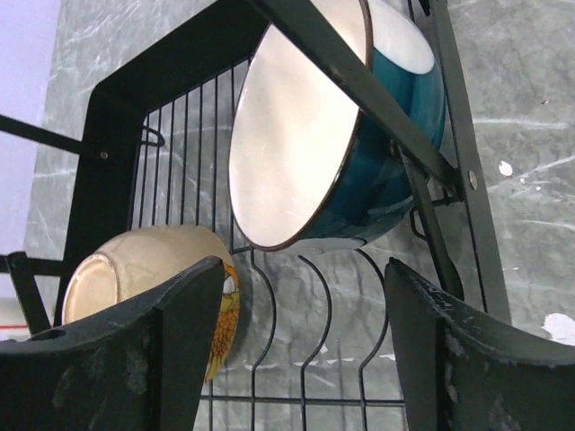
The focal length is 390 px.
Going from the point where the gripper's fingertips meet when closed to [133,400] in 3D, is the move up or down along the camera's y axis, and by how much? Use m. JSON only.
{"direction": "down", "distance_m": 0.019}

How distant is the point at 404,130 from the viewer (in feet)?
0.340

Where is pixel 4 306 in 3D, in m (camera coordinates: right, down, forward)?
(-0.184, 0.059, 0.265)

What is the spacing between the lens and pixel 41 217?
1.717 feet

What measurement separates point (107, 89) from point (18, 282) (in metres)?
0.169

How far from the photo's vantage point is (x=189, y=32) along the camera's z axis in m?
0.280

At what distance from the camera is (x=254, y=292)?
0.895ft

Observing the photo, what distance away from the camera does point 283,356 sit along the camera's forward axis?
246 mm

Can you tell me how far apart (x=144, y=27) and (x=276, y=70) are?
0.362 metres

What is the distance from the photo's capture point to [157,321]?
9.1 centimetres

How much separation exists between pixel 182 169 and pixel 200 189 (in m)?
0.034

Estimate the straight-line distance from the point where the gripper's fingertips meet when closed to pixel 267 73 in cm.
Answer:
9.7

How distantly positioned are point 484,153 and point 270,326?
0.168m

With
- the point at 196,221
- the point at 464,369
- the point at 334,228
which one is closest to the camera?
the point at 464,369

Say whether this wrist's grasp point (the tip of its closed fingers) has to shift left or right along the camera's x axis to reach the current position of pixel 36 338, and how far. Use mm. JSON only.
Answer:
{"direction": "left", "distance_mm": 55}

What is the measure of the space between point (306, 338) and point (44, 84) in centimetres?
60.6

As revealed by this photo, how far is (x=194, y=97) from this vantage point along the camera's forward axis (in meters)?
0.370

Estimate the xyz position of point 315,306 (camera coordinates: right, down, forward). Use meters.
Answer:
(0.018, 0.056, 0.240)

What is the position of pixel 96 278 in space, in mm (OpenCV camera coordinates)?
(-110, 37, 232)

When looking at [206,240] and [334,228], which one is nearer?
[334,228]

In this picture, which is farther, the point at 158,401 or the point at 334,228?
the point at 334,228

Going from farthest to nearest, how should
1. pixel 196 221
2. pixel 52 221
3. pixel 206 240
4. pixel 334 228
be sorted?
pixel 52 221 > pixel 196 221 > pixel 206 240 > pixel 334 228

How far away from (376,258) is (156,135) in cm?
25.5

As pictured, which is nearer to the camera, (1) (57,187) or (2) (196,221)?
(2) (196,221)

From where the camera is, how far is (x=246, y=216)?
0.182 meters

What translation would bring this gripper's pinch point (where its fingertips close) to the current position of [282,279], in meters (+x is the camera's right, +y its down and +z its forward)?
(-0.009, 0.024, 0.111)

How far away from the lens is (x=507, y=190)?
0.186 m
